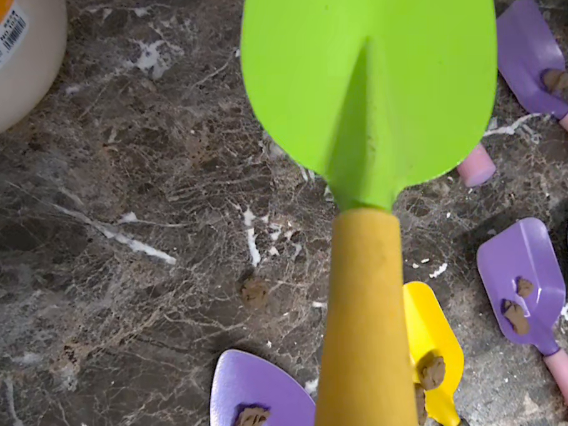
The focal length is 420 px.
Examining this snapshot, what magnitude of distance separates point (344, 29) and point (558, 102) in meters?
0.33

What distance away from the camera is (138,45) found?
336 mm

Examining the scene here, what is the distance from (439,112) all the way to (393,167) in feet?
0.08

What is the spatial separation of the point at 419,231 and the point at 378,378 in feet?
0.85

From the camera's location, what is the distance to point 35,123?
0.32 metres

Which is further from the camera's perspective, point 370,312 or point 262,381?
point 262,381

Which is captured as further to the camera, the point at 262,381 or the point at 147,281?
the point at 147,281

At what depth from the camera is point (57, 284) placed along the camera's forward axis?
11.71 inches

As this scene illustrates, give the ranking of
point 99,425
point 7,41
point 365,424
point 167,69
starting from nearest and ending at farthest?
point 365,424, point 7,41, point 99,425, point 167,69

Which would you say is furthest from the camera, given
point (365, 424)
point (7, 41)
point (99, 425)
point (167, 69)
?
point (167, 69)

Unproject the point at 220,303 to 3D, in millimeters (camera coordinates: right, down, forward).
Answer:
(-42, 60, 301)

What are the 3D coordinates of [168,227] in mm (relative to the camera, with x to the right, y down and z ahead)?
(-77, 10, 310)

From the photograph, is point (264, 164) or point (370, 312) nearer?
point (370, 312)

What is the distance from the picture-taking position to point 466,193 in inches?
13.05

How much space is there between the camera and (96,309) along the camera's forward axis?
29.6 centimetres

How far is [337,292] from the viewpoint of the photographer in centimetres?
9.1

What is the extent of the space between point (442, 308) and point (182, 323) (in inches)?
7.49

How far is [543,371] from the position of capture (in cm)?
30.5

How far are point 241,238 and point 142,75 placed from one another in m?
0.13

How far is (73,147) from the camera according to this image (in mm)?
317

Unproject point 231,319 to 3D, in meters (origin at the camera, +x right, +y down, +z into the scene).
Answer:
(-0.034, 0.070, 0.299)

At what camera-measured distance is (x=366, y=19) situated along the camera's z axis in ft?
0.38

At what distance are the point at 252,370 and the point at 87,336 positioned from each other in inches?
4.18
